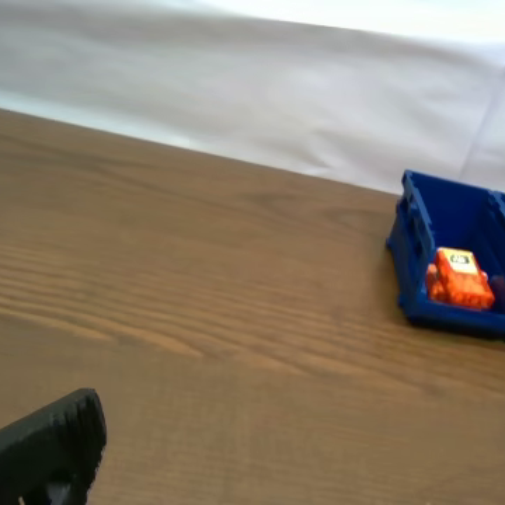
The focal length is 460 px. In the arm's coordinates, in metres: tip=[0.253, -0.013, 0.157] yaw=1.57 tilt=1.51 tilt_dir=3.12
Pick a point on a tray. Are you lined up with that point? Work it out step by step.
Tray: pixel (415, 260)
Where the gripper would land if it went straight down: below the picture
Error right in the picture ≈ 0.101 m
Error up in the picture ≈ 0.283 m
Picture right, in the arm's axes = (cos(yaw), sin(yaw)) = (cos(1.57), sin(1.57)) = (0.001, 1.000)
Picture up, in the arm's axes = (-sin(yaw), cos(yaw)) = (-1.000, 0.001)
Move = error right × picture right + error up × picture up = 0.101 × (0.001, 1.000) + 0.283 × (-1.000, 0.001) = (-0.283, 0.101) m
New position = tip + move = (0.253, -0.013) + (-0.283, 0.101) = (-0.030, 0.088) m
Distance to move = √((-0.283)² + 0.101²) = 0.300 m
Lined up (within 0.02 m)? 0.300 ≥ 0.02, so no
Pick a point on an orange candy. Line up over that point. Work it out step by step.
Orange candy: pixel (460, 275)
Where the gripper would land if it went straight down: below the picture
Error right in the picture ≈ 0.140 m
Error up in the picture ≈ 0.272 m
Picture right, in the arm's axes = (cos(yaw), sin(yaw)) = (cos(1.57), sin(1.57)) = (0.001, 1.000)
Picture up, in the arm's axes = (-sin(yaw), cos(yaw)) = (-1.000, 0.001)
Move = error right × picture right + error up × picture up = 0.140 × (0.001, 1.000) + 0.272 × (-1.000, 0.001) = (-0.272, 0.140) m
New position = tip + move = (0.253, -0.013) + (-0.272, 0.140) = (-0.019, 0.127) m
Distance to move = √((-0.272)² + 0.140²) = 0.306 m
Lined up already (within 0.02 m)? 0.306 ≥ 0.02, so no
